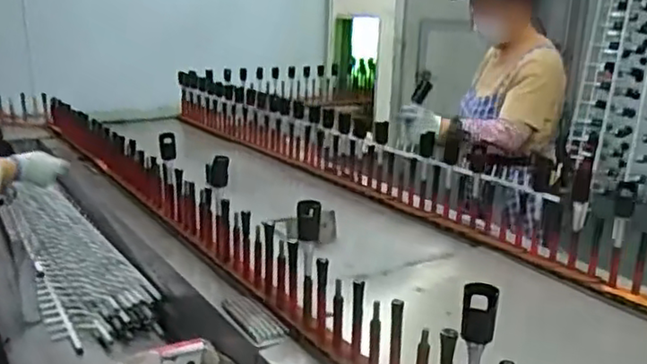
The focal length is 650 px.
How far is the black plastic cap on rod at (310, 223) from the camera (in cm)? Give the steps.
Edges: (309, 199), (307, 242)
Physical size ≈ 7.7 cm
Size in pixels = √((309 - 307)² + (242 - 199)²) = 43 px
Distance from the camera = focal length × physical size / size in pixels = 650 × 7.7 / 43 = 116.4 cm
